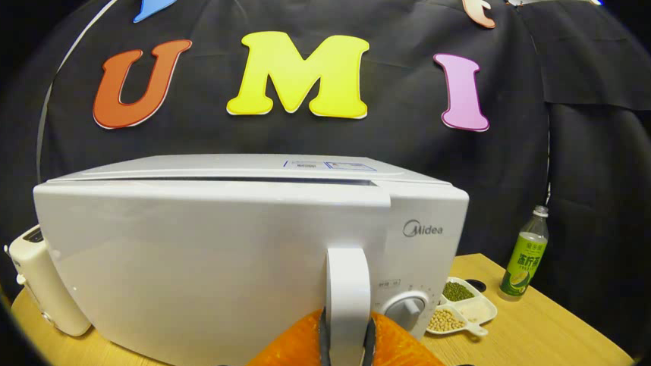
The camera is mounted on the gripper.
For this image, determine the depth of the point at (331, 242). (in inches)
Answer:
4.9in
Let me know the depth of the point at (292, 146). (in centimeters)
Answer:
55.0cm
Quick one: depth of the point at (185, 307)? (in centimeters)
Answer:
12.7cm
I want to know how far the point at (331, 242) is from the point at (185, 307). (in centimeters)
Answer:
12.0cm
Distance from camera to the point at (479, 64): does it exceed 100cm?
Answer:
No
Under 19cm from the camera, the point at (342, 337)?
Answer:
Yes
